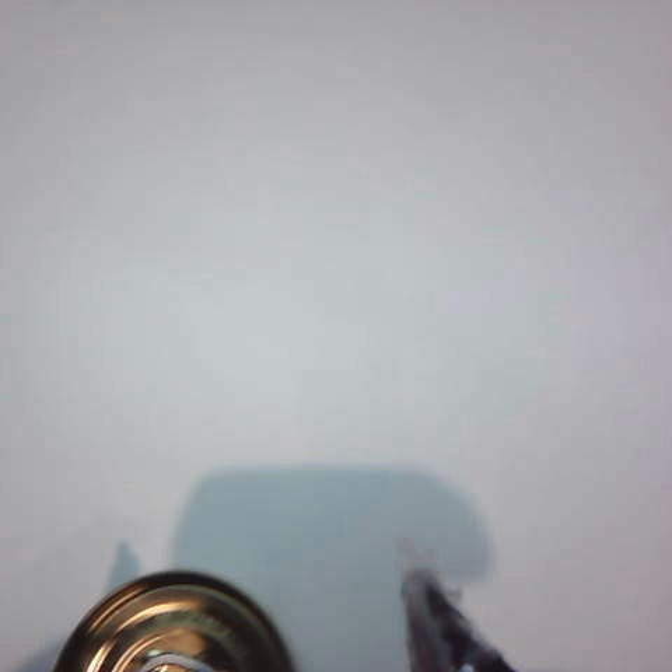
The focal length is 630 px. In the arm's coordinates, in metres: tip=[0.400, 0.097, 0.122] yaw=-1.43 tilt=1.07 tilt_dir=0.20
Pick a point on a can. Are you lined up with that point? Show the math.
Can: pixel (171, 622)
Spot straight below the gripper: (229, 620)
Error right in the image ~ -0.013 m
Error up in the image ~ -0.001 m
Image right, in the arm's axes = (cos(yaw), sin(yaw)) = (cos(-1.43), sin(-1.43)) = (0.140, -0.990)
Image up, in the arm's axes = (-sin(yaw), cos(yaw)) = (0.990, 0.140)
Move = error right * image right + error up * image up = -0.013 * (0.140, -0.990) + (-0.001) * (0.990, 0.140) = (-0.003, 0.013) m
Target = tip + move = (0.400, 0.097) + (-0.003, 0.013) = (0.397, 0.110) m
Distance to move = sqrt((-0.003)**2 + 0.013**2) = 0.013 m
Lined up (within 0.02 m)? 0.013 < 0.02, so yes
